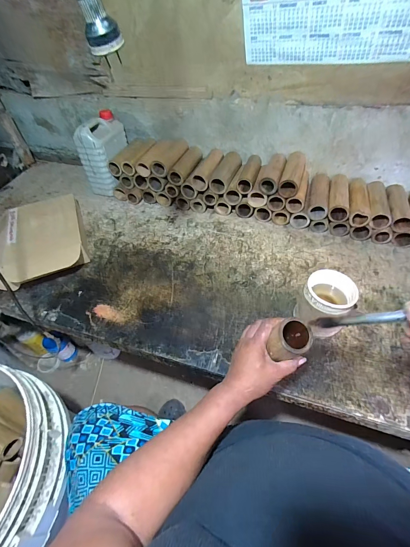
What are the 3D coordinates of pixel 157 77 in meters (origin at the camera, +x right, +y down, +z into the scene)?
(-0.153, -0.636, 0.901)

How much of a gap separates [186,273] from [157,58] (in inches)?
26.78

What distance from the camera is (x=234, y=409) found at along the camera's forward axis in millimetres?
408

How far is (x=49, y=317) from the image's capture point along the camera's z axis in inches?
27.89

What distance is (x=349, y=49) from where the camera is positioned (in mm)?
663

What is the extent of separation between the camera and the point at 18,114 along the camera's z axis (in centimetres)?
114.2

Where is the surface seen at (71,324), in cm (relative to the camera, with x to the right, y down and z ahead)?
(-32.9, 12.6, 68.4)

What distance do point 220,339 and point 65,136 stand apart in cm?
107.0

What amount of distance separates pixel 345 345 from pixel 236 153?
0.684 meters

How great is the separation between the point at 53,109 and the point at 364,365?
1320 millimetres

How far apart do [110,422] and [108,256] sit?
460 mm

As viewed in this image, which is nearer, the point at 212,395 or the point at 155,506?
the point at 155,506

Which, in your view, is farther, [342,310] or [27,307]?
[27,307]

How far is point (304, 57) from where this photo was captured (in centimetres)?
71.2

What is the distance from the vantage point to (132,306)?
2.309ft

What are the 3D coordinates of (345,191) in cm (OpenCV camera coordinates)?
(41.6, -24.4, 82.2)

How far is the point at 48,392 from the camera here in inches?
25.23

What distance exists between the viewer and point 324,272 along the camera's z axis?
0.583m

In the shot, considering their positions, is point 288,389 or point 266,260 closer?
point 288,389

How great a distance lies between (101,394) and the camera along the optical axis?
111.7cm

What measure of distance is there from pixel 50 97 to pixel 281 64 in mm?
840

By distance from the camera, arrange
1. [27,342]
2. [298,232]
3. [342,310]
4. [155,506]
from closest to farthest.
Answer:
[155,506] < [342,310] < [298,232] < [27,342]

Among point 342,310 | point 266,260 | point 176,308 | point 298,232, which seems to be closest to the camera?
point 342,310
